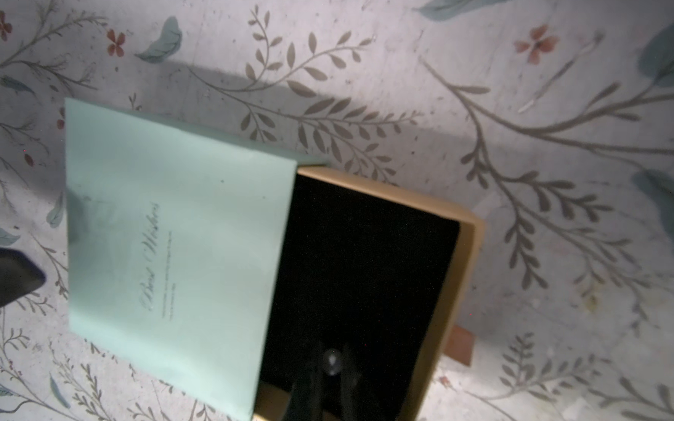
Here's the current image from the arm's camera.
depth to the spot at pixel 346,134: 10 cm
the spot at pixel 361,420 vs the spot at pixel 162,139 nearer: the spot at pixel 361,420
the spot at pixel 458,36 distance from lens: 9 cm
